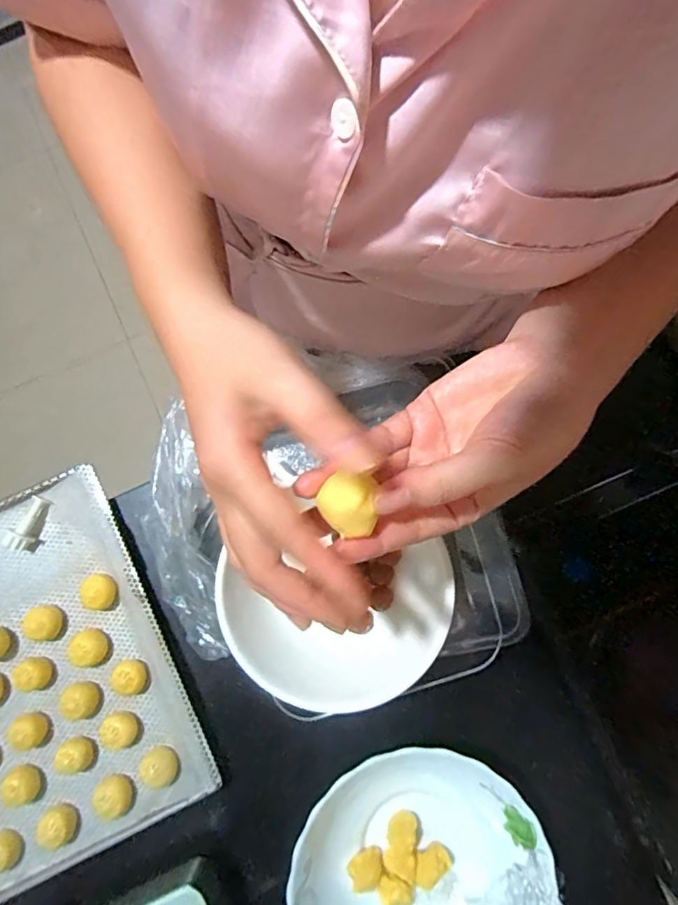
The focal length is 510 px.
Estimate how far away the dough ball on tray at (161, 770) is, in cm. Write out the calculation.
Edge pixels: (159, 746), (159, 789)
Physical size ≈ 3.6 cm
Apparent size = 789 - 746 = 43 px
Distance from the camera = focal length * physical size / apparent size = 510 * 3.6 / 43 = 42.7 cm
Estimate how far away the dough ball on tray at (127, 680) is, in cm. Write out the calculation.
Edge pixels: (109, 678), (150, 678)
Physical size ≈ 3.4 cm
Apparent size = 150 - 109 = 41 px
Distance from the camera = focal length * physical size / apparent size = 510 * 3.4 / 41 = 42.3 cm
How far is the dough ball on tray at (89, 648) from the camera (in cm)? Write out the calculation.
Edge pixels: (66, 648), (111, 648)
Physical size ≈ 3.9 cm
Apparent size = 111 - 66 = 45 px
Distance from the camera = focal length * physical size / apparent size = 510 * 3.9 / 45 = 44.2 cm
